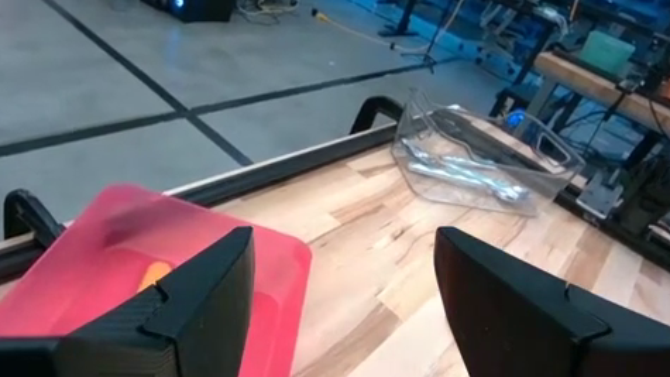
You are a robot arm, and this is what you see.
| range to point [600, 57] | 2.00 m |
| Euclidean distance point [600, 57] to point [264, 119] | 1.59 m |
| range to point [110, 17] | 2.87 m |
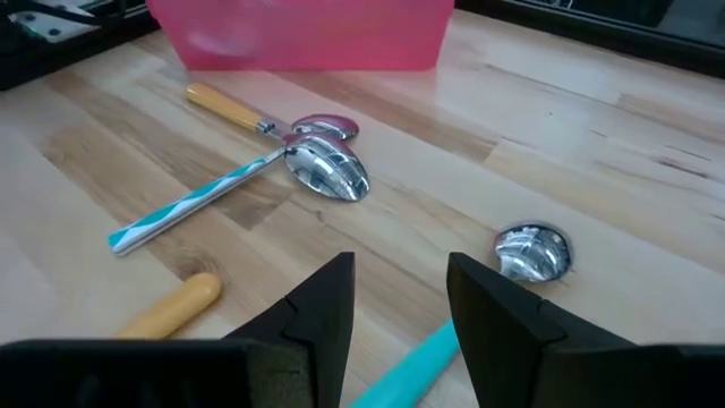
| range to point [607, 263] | 0.20 m |
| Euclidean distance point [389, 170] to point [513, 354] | 0.19 m |
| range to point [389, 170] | 0.25 m |
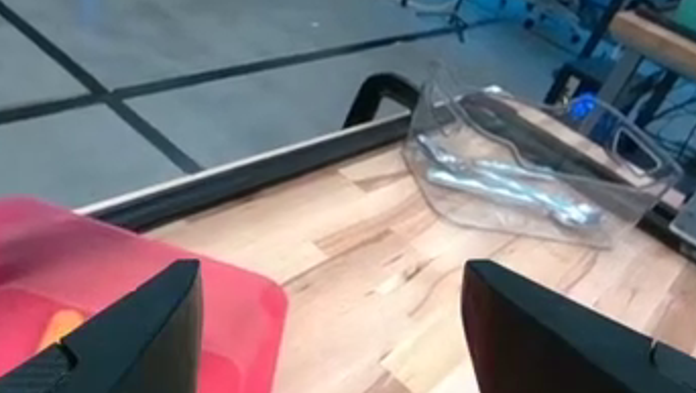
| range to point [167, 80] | 2.43 m |
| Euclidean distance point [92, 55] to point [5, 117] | 0.58 m |
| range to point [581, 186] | 0.77 m |
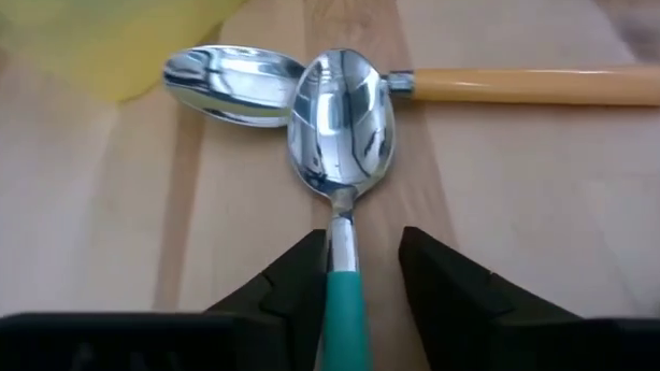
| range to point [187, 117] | 0.15 m |
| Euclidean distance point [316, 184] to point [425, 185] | 0.03 m |
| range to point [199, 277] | 0.11 m |
